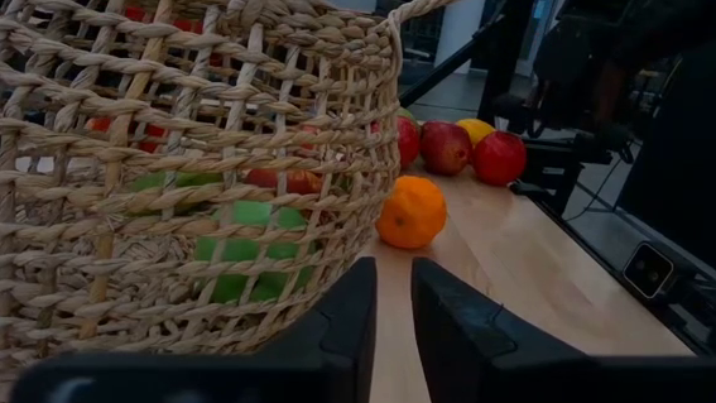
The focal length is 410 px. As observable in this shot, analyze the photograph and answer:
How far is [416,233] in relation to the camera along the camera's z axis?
16.06 inches

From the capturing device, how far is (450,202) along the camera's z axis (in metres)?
0.548

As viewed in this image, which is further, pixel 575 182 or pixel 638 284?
pixel 575 182

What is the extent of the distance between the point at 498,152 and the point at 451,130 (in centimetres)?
8.1

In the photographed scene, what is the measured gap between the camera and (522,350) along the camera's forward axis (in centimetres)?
6.0

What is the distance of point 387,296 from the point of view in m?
0.355

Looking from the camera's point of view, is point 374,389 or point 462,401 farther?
point 374,389

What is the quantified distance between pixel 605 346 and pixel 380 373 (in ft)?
0.631

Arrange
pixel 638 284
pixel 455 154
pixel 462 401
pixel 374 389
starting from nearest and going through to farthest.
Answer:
pixel 462 401, pixel 374 389, pixel 638 284, pixel 455 154

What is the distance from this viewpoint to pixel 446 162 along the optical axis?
24.70 inches

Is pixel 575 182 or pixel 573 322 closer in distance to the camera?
pixel 573 322

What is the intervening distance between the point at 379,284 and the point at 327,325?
30.4 cm

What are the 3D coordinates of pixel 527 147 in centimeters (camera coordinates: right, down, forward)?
(30.5, -9.7, 73.3)

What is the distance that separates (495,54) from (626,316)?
1.734 feet

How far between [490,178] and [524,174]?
0.548 feet

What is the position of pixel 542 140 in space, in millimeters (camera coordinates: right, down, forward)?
(347, -113, 764)

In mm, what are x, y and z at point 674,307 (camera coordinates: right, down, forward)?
(284, 95, 357)

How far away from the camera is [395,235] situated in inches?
16.29

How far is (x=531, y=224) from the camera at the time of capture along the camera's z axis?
20.41 inches

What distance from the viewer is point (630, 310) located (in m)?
0.372

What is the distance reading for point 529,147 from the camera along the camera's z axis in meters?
0.734

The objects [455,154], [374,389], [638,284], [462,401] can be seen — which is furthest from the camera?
[455,154]

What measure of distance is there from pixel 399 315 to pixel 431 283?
0.259 metres
